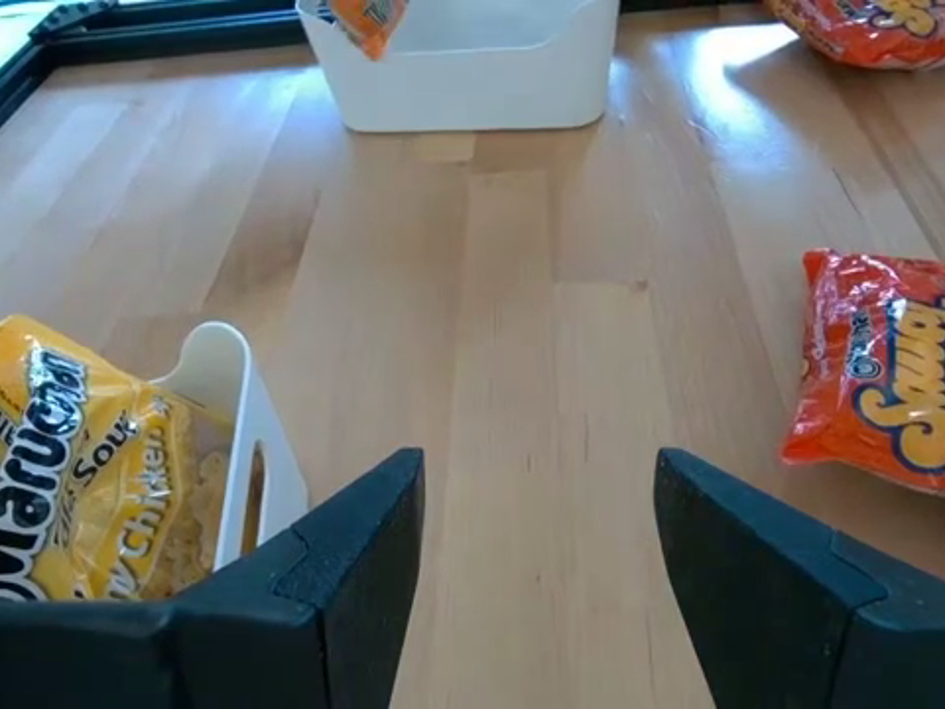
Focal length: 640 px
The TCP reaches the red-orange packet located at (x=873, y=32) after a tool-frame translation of 23 centimetres right, 11 centimetres up and 33 centimetres forward.
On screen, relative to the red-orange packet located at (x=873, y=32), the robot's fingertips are lower.
